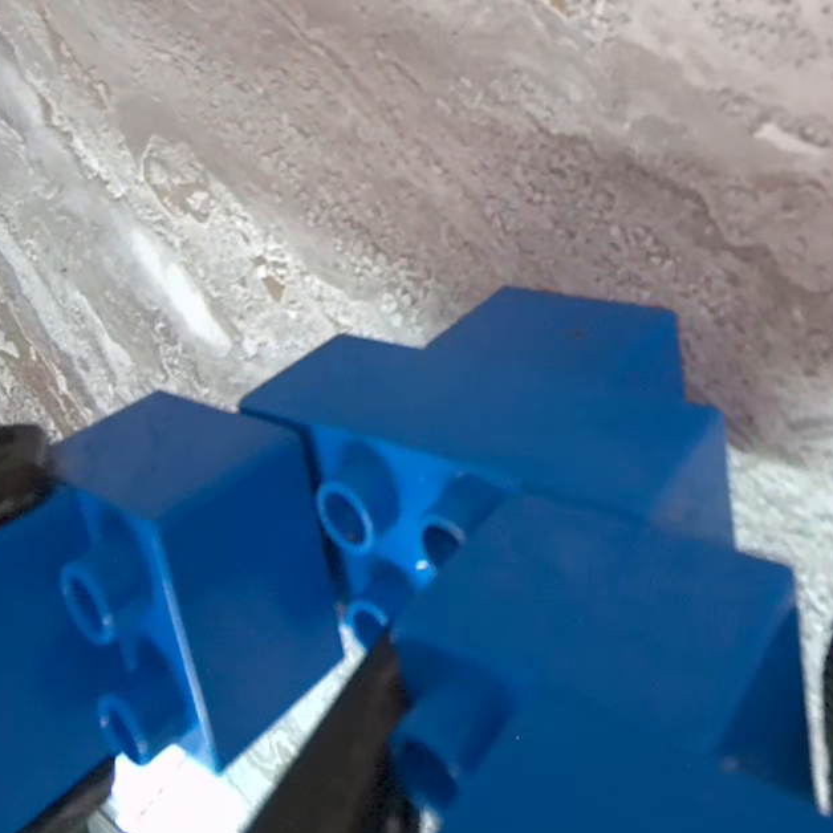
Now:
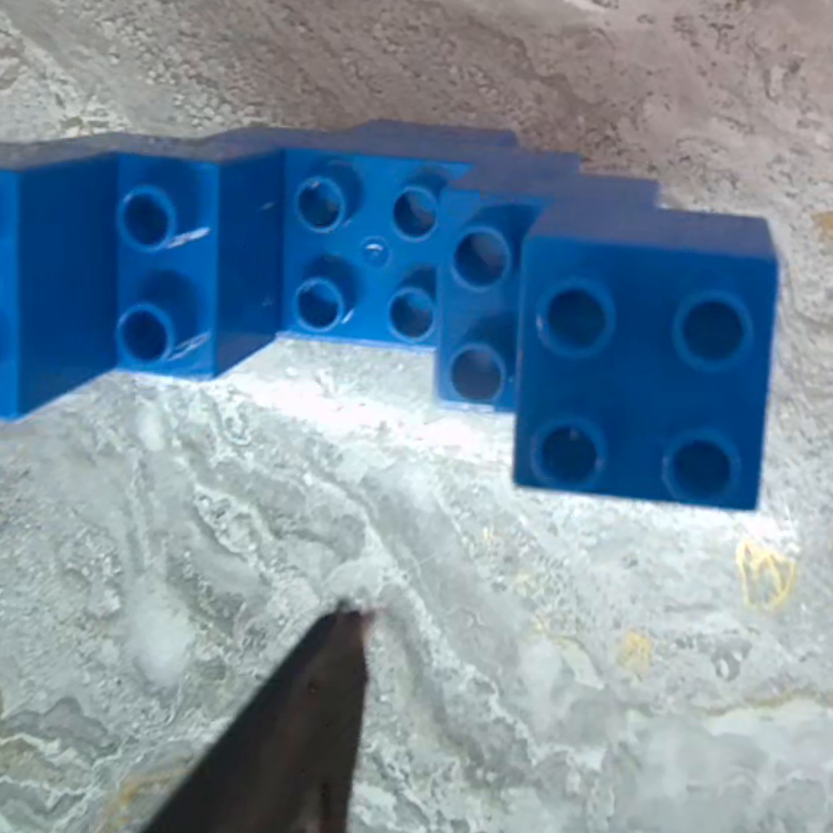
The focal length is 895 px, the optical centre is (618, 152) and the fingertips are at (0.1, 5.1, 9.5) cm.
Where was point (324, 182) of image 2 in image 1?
[344, 490]
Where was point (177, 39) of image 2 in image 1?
[324, 177]
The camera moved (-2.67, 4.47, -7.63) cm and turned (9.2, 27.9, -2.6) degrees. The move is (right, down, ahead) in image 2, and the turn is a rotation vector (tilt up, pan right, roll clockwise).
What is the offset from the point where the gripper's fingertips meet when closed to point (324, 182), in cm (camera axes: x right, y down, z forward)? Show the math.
Match in image 1: (344, 490)
Lens distortion: small
Without the rotation = (344, 490) rotated by (-9.2, -27.9, 2.6) degrees = (-376, 809)
Parallax in x = -376 - 324 = -700 px
Pixels from centre = -376 - 618 = -994 px
Depth = (focal length × move right - pixels from centre × move ahead) / parallax = (895 × (-2.67) - (-994) × (-7.63)) / (-700) = (-2389.65 - 7584.22) / (-700) = -9973.87 / (-700) = 14.2 cm
Right of the camera = (x - centre x) × depth / focal length = (324 - 618) × 14.2 / 895 = -4.7 cm
Down from the camera = (y - centre y) × depth / focal length = (182 - 152) × 14.2 / 895 = 0.5 cm
From the fingertips = (right, down, depth) - fingertips = (-4.7, 0.5, 14.2) - (0.1, 5.1, 9.5) = (-4.8, -4.6, 4.7) cm
Between the fingers? no
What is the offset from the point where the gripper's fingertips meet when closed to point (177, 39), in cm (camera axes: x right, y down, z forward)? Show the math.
Match in image 1: (324, 177)
Lens distortion: small
Without the rotation = (324, 177) rotated by (-9.2, -27.9, 2.6) degrees = (-333, 332)
Parallax in x = -333 - 177 = -510 px
Pixels from centre = -333 - 618 = -951 px
Depth = (focal length × move right - pixels from centre × move ahead) / parallax = (895 × (-2.67) - (-951) × (-7.63)) / (-510) = (-2389.65 - 7256.13) / (-510) = -9645.78 / (-510) = 18.9 cm
Right of the camera ≈ -9.4 cm
Down from the camera ≈ -2.2 cm
From the fingertips = (right, down, depth) - fingertips = (-9.4, -2.2, 18.9) - (0.1, 5.1, 9.5) = (-9.5, -7.3, 9.4) cm
Between the fingers? no
